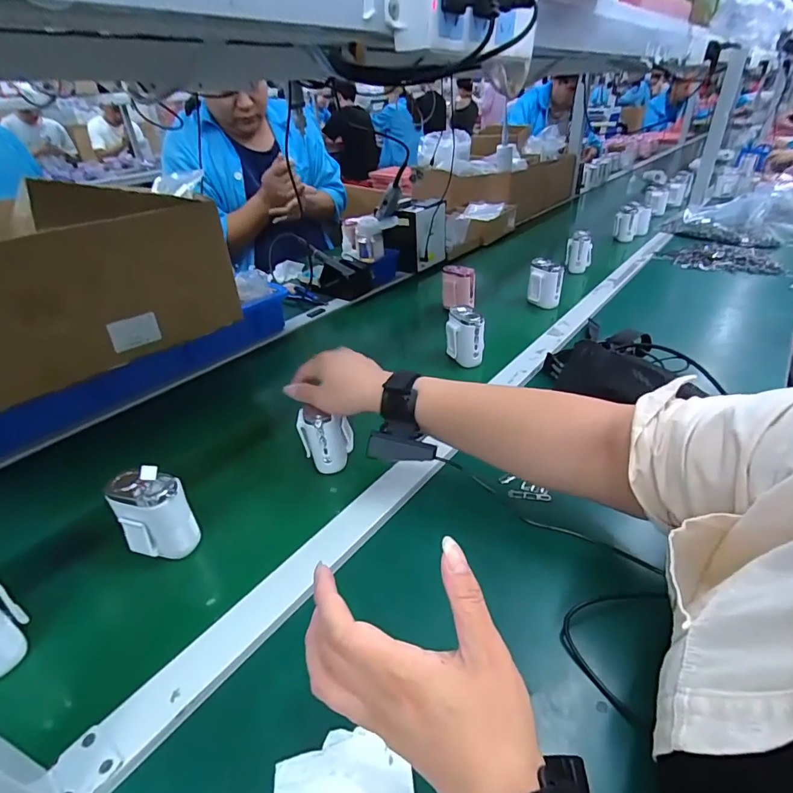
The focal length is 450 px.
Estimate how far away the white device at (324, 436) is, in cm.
51.1
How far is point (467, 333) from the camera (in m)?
0.689
